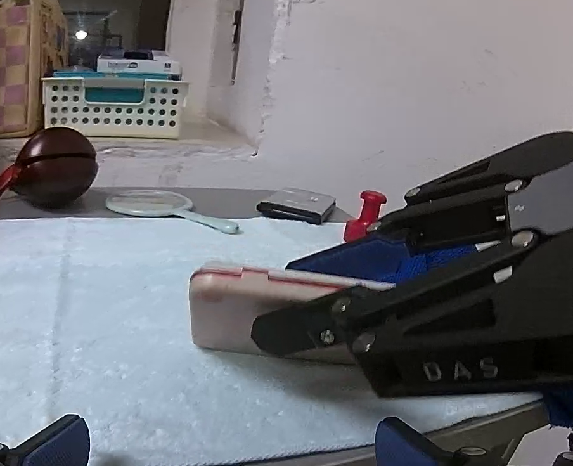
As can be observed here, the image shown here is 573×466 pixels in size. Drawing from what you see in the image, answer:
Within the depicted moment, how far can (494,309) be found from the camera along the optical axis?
4.15 inches

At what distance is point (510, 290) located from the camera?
10.8 centimetres

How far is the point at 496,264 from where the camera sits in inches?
4.86

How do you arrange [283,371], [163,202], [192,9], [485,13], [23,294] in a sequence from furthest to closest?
[192,9], [485,13], [163,202], [23,294], [283,371]

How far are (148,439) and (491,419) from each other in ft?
0.58

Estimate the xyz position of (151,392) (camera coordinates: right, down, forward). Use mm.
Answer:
(-60, 70, 198)

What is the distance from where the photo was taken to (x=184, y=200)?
19.78 inches

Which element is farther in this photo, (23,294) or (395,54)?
(395,54)

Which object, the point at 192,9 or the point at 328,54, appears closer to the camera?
the point at 328,54

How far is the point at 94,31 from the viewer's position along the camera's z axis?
1308 millimetres

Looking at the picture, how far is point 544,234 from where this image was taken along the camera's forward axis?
123mm

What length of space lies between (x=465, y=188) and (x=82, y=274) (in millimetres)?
246

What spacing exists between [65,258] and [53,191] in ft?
0.42

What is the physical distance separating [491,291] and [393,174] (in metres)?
0.62

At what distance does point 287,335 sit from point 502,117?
713mm

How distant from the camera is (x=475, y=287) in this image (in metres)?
0.13

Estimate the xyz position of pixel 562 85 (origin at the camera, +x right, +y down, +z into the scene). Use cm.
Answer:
(51.0, -29.0, 74.3)

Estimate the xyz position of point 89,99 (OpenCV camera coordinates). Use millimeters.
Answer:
(-261, -190, 590)

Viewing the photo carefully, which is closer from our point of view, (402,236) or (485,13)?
(402,236)

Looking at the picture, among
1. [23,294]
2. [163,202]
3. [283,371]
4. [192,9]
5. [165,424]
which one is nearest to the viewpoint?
[165,424]

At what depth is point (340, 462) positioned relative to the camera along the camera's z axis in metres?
0.18

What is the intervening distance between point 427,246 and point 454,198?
0.077 feet

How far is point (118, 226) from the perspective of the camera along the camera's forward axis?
0.40 metres
